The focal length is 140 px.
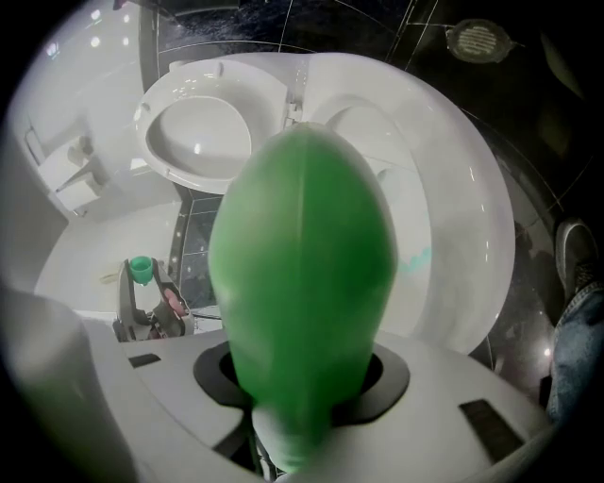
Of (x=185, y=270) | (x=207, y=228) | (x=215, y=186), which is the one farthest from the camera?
(x=207, y=228)

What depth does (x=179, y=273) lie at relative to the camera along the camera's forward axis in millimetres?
475

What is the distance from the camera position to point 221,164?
0.341m

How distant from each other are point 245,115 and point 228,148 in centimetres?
14.1

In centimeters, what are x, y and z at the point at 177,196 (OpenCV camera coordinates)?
(-68.4, -25.6, 61.5)

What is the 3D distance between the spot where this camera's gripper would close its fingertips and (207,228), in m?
0.680

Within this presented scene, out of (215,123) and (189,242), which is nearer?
(215,123)

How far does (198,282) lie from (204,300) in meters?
0.077

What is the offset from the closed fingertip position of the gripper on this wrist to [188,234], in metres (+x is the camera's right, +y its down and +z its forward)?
(-0.533, -0.095, 0.461)

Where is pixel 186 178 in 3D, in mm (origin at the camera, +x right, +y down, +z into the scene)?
(-350, -194, 338)

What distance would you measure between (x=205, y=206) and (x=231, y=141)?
1.650 feet

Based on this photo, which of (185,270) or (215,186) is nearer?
(215,186)

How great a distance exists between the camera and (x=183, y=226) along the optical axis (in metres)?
0.581

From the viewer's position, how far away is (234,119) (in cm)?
25.0

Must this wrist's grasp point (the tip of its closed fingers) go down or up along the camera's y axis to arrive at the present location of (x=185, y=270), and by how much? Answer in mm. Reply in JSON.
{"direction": "down", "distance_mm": 59}

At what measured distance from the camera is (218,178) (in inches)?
13.34

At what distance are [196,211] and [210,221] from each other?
118mm

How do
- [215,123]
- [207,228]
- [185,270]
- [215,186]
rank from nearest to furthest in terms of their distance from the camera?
[215,123]
[215,186]
[185,270]
[207,228]

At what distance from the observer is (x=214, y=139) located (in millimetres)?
297

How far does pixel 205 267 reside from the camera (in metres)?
0.516

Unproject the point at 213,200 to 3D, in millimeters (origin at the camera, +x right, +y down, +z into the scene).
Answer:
(-491, -237, 698)

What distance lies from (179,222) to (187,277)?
1.028ft

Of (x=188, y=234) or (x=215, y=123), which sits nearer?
(x=215, y=123)

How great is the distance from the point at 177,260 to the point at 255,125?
601 millimetres

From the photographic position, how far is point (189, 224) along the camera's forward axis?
0.595m

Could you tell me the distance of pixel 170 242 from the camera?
1.721ft
